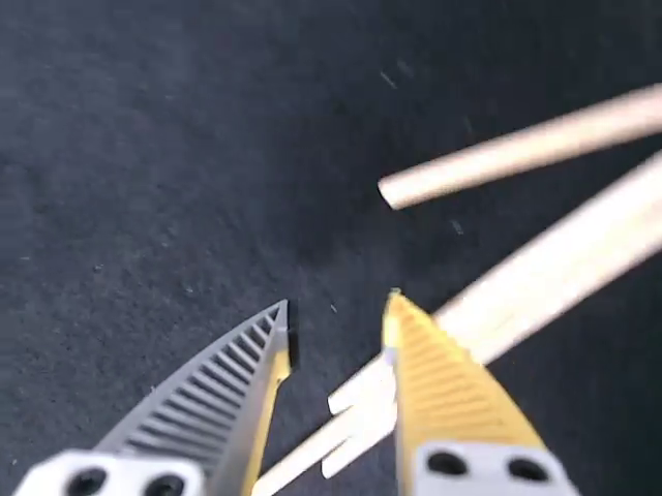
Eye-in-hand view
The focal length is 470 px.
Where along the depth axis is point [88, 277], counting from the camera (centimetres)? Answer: ~15 centimetres
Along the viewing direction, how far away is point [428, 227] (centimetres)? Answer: ~13 centimetres
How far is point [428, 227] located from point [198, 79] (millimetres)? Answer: ~75 millimetres
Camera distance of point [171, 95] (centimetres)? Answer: ~13 centimetres
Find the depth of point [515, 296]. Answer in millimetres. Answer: ~131 millimetres
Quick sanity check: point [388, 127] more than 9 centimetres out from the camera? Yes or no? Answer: Yes
